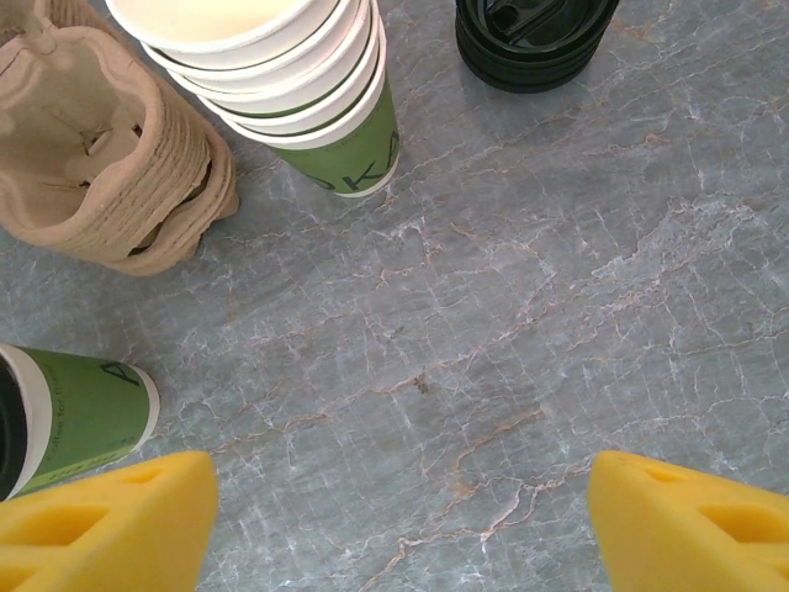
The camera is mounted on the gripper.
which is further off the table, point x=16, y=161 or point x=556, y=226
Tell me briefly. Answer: Point x=16, y=161 is higher.
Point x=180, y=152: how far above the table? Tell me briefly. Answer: It's 9.4 cm up.
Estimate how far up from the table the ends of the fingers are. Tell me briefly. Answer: The tips are 20.2 cm up.
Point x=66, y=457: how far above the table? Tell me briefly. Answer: Its height is 8.2 cm.
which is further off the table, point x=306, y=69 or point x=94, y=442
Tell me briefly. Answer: It's point x=306, y=69.
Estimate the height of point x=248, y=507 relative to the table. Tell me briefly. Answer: It's 0.0 cm up.
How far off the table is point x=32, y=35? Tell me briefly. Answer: It's 10.7 cm up.
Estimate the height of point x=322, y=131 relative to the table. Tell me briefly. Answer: Its height is 11.0 cm.
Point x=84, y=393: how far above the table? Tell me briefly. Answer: Its height is 7.2 cm.
